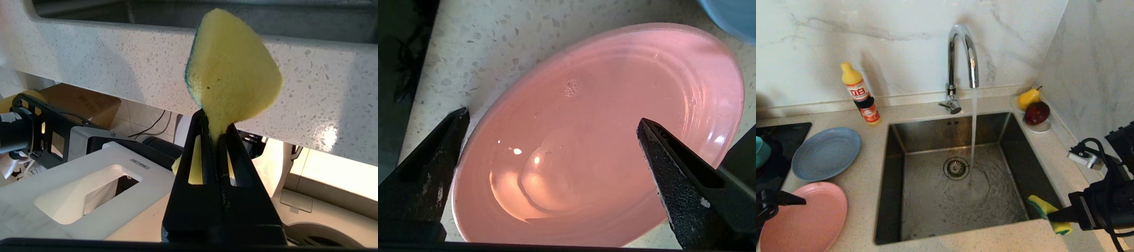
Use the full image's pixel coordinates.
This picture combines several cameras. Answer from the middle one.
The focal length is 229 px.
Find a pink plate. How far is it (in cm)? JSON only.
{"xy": [599, 133], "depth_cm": 15.8}
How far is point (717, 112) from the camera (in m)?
0.169
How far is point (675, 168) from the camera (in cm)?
8.8
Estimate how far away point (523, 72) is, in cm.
12.6
